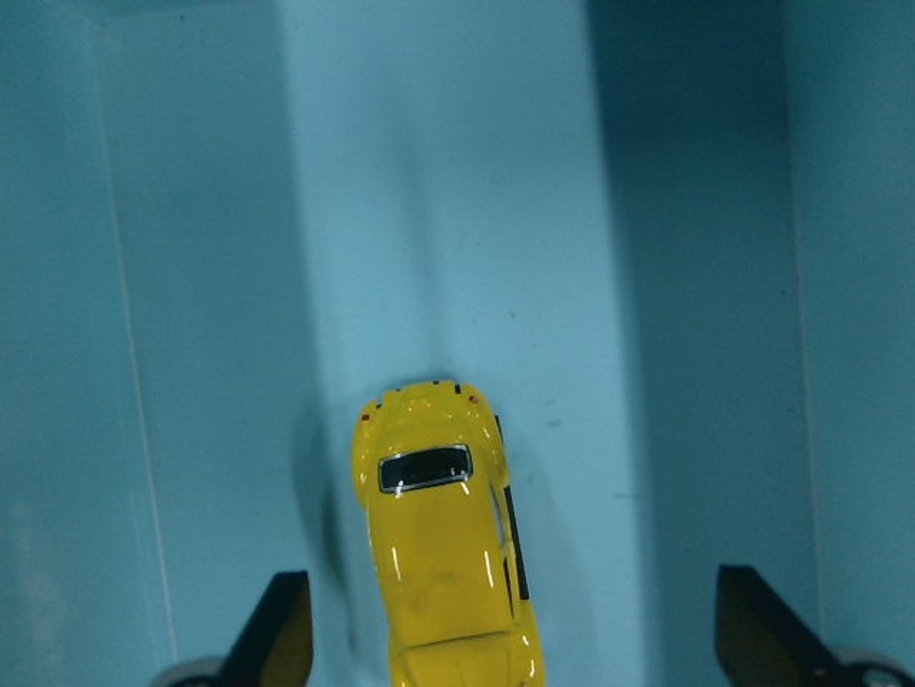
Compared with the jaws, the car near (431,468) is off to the left.
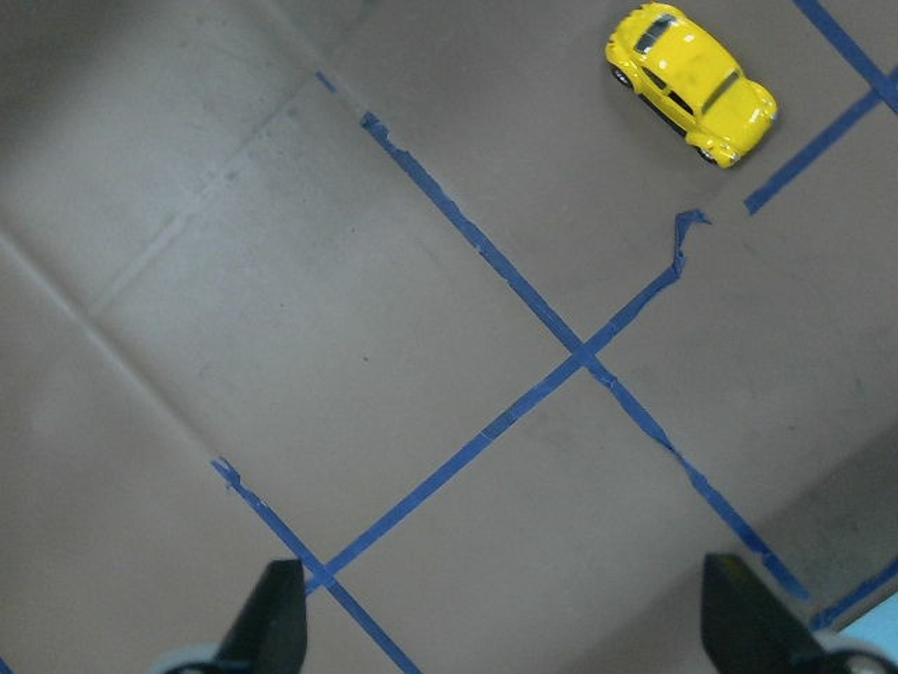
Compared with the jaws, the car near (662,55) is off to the right.
